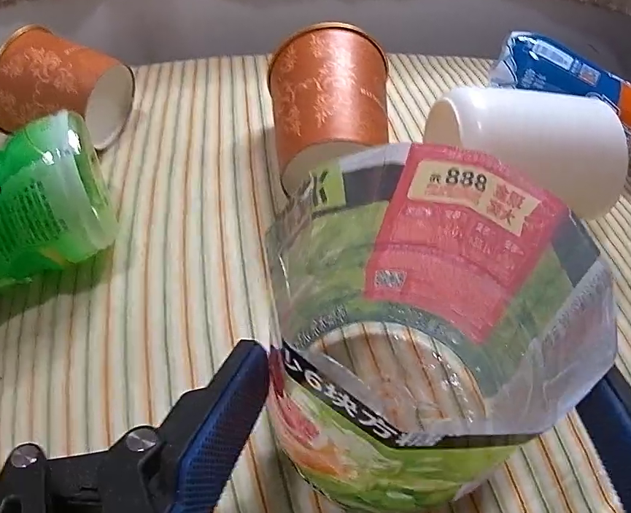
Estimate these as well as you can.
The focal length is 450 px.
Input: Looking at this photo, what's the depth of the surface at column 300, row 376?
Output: About 8.1 centimetres.
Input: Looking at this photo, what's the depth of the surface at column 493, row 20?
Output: About 39.0 centimetres.
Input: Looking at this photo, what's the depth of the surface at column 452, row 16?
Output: About 38.1 centimetres.
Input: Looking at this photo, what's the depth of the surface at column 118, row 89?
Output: About 23.9 centimetres.
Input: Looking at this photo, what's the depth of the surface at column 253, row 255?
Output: About 21.0 centimetres.
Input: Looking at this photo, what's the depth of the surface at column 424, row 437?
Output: About 7.0 centimetres.
